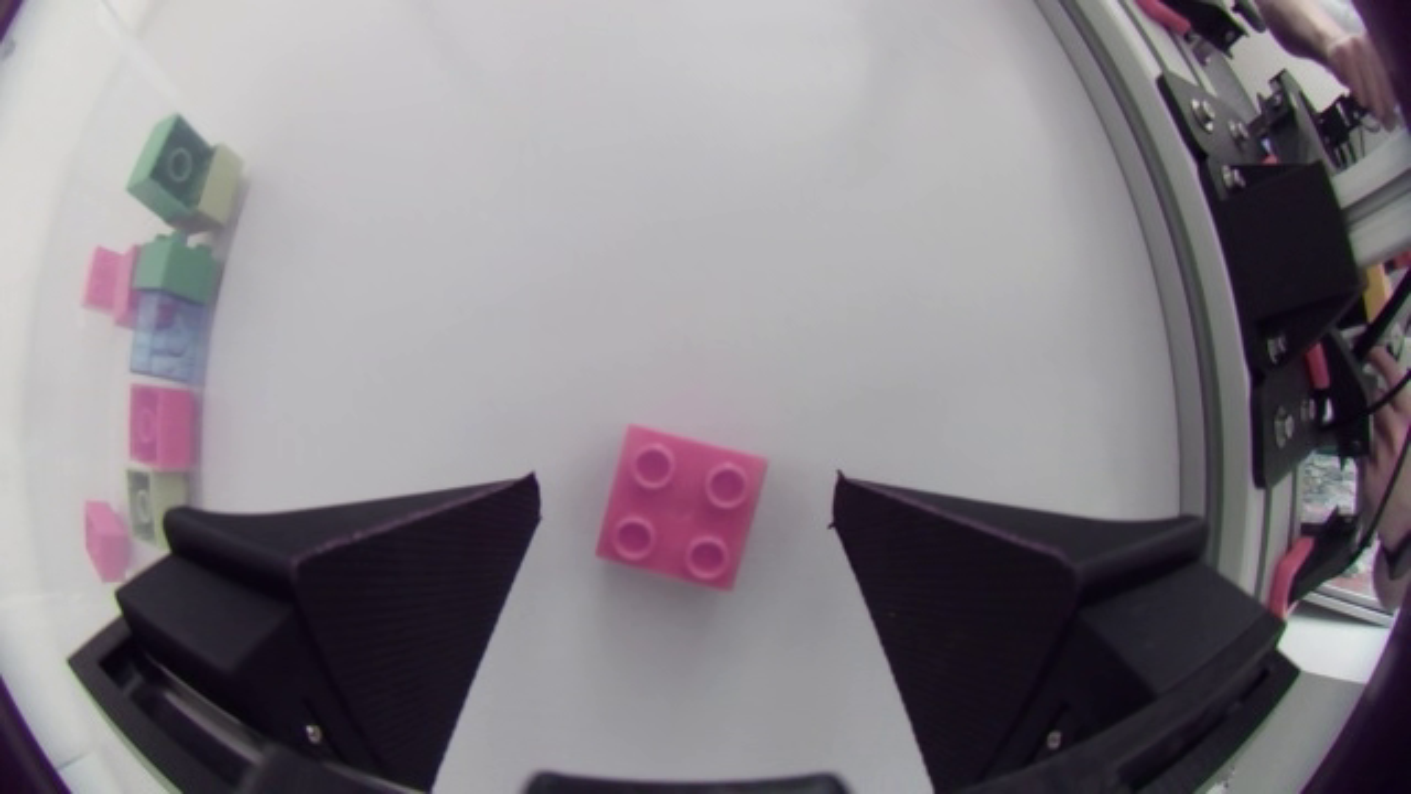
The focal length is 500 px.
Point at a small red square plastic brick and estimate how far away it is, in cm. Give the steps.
Location: (684, 499)
Endpoints: (611, 490), (748, 525)
Span in the image = √((748 - 611)² + (525 - 490)²) = 141 px
Actual span ≈ 3.1 cm
Depth = focal length · actual span / span in the image = 500 · 3.1 / 141 = 11.0 cm
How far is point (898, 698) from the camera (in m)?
0.112
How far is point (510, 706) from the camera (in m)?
0.114
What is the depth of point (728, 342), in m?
0.129
